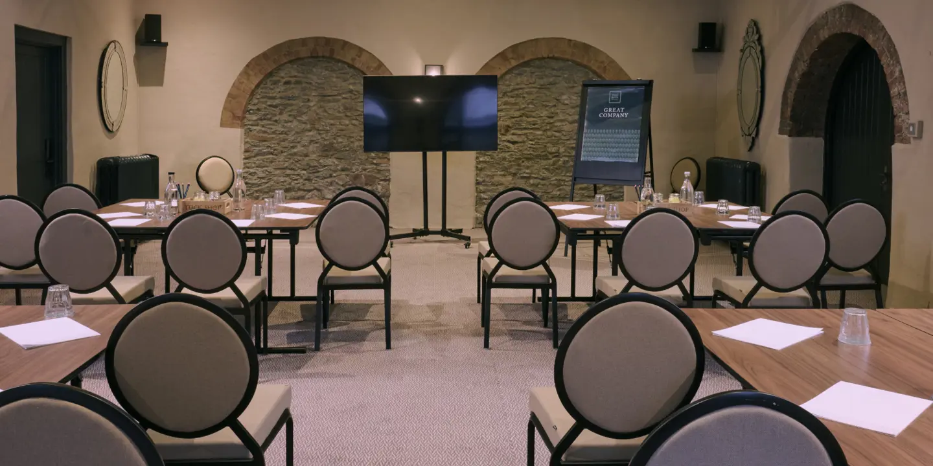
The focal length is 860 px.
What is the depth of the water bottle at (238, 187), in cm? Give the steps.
Edge pixels: (238, 169), (238, 211)
Real size ≈ 28.5 cm
Size in the image = 211 - 169 = 42 px
Distance from the camera = focal length · real size / size in the image = 860 · 28.5 / 42 = 583.6 cm
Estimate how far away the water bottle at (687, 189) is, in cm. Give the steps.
Edge pixels: (689, 171), (685, 201)
Real size ≈ 20.8 cm
Size in the image = √((689 - 685)² + (201 - 171)²) = 30 px
Distance from the camera = focal length · real size / size in the image = 860 · 20.8 / 30 = 596.3 cm
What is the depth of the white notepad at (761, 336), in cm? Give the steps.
Edge pixels: (712, 332), (823, 331)
Real size ≈ 34.2 cm
Size in the image = √((823 - 712)² + (332 - 331)²) = 111 px
Distance from the camera = focal length · real size / size in the image = 860 · 34.2 / 111 = 265.0 cm
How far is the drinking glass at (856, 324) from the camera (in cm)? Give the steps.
Edge pixels: (854, 307), (854, 345)
Real size ≈ 11.1 cm
Size in the image = 345 - 307 = 38 px
Distance from the camera = focal length · real size / size in the image = 860 · 11.1 / 38 = 251.2 cm
